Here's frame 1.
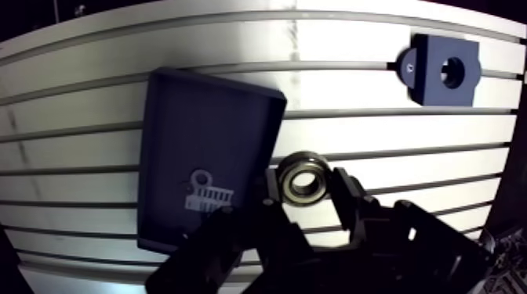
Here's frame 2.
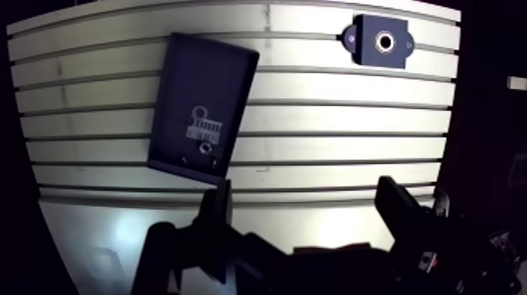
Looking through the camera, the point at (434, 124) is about 17.9 inches away.
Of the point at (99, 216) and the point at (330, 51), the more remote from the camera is the point at (99, 216).
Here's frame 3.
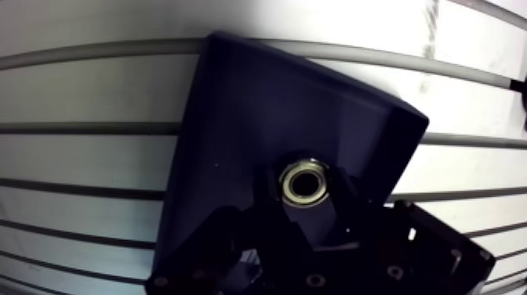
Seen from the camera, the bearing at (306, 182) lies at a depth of 7.1 inches.
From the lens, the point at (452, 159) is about 7.6 inches away.
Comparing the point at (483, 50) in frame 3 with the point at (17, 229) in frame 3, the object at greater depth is the point at (17, 229) in frame 3.
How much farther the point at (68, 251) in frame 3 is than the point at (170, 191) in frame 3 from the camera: 2.6 inches.
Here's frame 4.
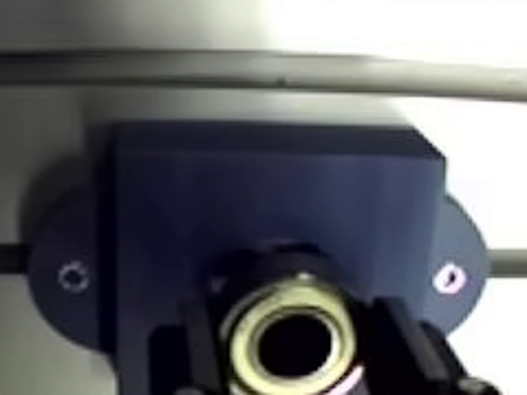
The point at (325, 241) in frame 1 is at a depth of 14.6 inches.
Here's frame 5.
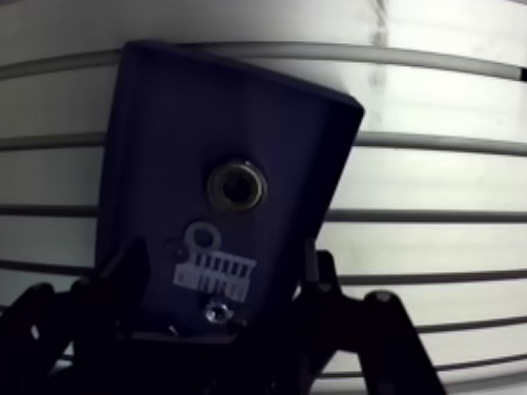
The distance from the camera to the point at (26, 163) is 9.6 inches.
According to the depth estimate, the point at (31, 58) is 8.5 inches from the camera.
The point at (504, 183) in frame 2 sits 61.5 inches from the camera.
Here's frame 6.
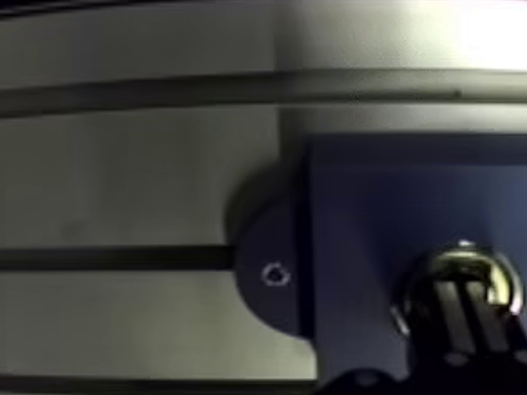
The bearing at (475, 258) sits 6.5 inches from the camera.
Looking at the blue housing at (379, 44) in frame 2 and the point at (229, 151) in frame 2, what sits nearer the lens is the blue housing at (379, 44) in frame 2.
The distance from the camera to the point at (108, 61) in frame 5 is 8.7 inches.
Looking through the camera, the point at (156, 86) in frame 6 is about 7.4 inches away.
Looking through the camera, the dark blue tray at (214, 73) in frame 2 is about 16.6 inches away.
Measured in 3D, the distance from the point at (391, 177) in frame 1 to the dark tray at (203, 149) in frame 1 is 8.7 inches.
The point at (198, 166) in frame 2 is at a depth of 18.6 inches.
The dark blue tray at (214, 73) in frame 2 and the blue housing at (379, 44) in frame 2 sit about 9.6 inches from each other.
